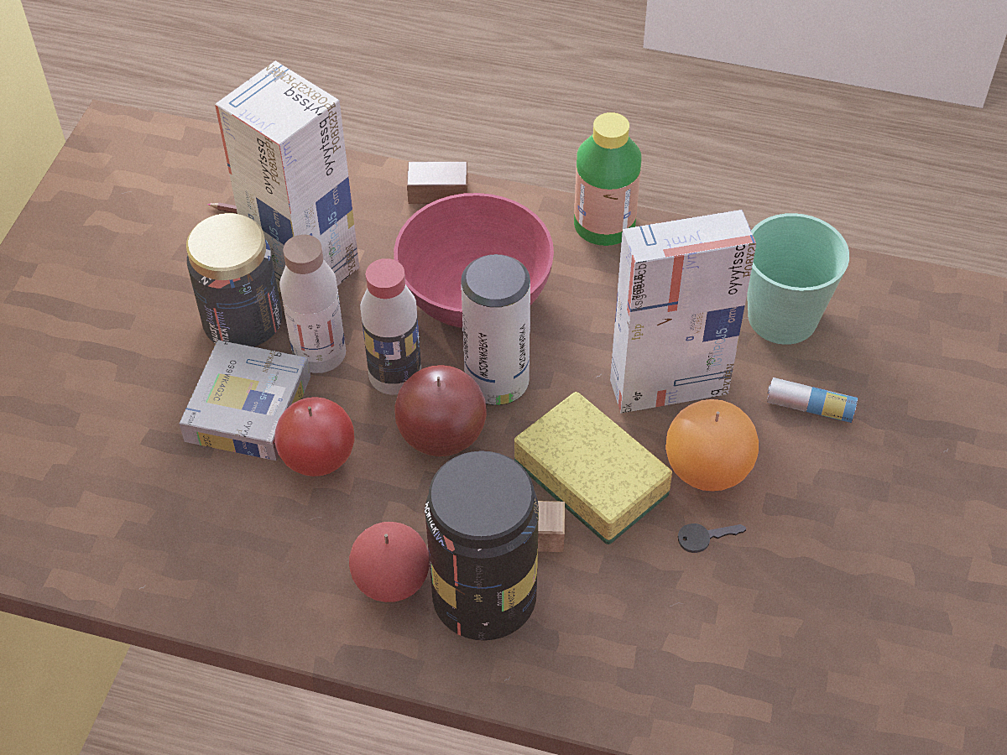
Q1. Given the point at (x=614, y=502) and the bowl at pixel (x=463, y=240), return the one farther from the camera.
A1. the bowl at pixel (x=463, y=240)

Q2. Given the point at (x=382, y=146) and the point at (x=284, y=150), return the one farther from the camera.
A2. the point at (x=382, y=146)

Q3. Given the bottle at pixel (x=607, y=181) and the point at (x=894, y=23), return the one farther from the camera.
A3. the point at (x=894, y=23)

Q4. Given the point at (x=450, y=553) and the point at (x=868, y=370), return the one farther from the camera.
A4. the point at (x=868, y=370)

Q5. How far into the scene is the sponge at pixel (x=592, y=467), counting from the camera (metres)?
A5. 1.19m

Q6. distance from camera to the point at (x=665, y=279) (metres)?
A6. 1.13m

